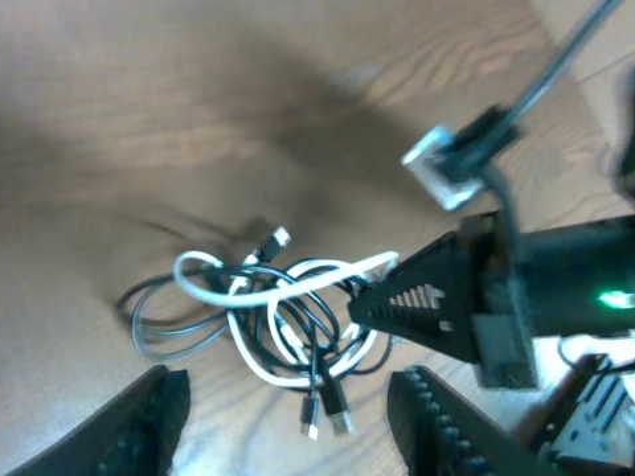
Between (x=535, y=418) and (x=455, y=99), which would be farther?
(x=455, y=99)

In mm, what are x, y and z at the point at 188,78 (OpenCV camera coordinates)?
(-113, -139, 367)

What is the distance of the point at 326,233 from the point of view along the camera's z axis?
40.0 centimetres

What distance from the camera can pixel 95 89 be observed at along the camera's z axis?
0.320 m

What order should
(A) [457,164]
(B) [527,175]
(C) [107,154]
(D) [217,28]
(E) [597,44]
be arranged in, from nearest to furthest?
(A) [457,164] < (C) [107,154] < (D) [217,28] < (B) [527,175] < (E) [597,44]

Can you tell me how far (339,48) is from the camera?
482 millimetres

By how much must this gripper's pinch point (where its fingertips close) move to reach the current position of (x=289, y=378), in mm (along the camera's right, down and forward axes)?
(-15, 73, 230)

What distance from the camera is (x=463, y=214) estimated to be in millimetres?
515

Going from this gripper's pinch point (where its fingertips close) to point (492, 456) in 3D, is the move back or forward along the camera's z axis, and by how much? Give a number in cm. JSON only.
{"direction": "back", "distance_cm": 3.5}

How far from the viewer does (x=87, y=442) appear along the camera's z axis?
0.195 ft

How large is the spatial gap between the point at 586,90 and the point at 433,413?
0.891 m

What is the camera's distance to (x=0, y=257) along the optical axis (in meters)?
0.257

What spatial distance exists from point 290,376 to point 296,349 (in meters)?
0.033

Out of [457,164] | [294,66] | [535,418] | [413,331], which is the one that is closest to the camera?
[457,164]

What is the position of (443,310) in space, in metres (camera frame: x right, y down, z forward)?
(0.067, 0.039, 0.236)

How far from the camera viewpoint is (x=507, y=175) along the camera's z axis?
587mm

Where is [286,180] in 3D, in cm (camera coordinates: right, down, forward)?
(-2.9, -5.3, 39.2)

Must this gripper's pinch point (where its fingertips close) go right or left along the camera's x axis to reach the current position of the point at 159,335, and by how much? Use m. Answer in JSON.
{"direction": "left", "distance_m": 0.105}

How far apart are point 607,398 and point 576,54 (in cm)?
57.8

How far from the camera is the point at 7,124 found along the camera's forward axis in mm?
279

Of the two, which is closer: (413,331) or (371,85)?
(413,331)

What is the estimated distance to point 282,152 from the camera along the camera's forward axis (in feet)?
1.312

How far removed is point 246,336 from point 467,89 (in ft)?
1.546

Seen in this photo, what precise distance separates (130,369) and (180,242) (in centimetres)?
9.7

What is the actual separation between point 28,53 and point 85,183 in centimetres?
10.7

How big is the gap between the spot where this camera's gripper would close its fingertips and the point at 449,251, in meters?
0.162

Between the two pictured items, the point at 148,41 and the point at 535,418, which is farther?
the point at 535,418
